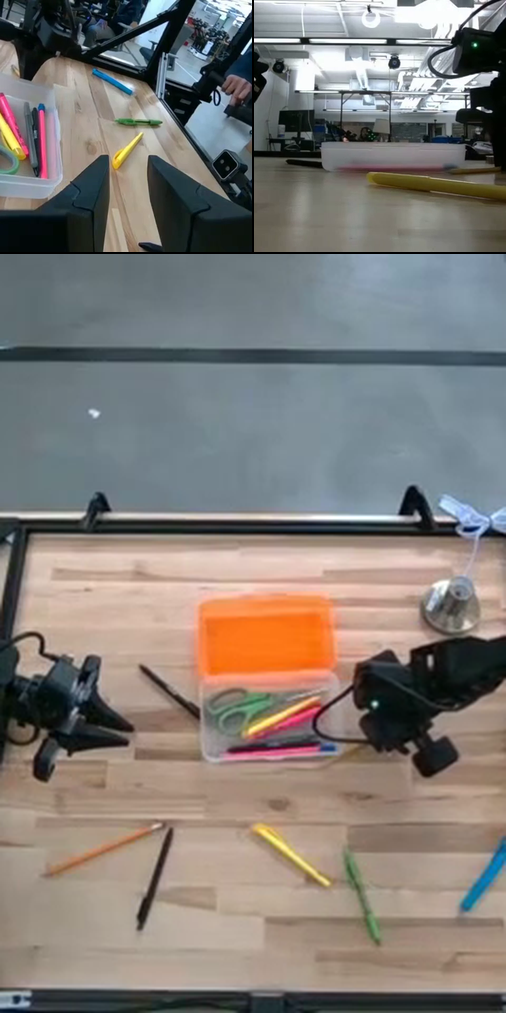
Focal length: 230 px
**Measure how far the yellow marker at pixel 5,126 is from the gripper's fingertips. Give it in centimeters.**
From the end effector fingertips to the yellow marker at pixel 5,126 it is 24.8 cm.

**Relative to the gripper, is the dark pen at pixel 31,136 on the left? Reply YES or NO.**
YES

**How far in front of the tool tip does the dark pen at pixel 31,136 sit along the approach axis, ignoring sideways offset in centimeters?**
In the pointing direction, the distance still to close between the jaws and the dark pen at pixel 31,136 is 19.2 cm.

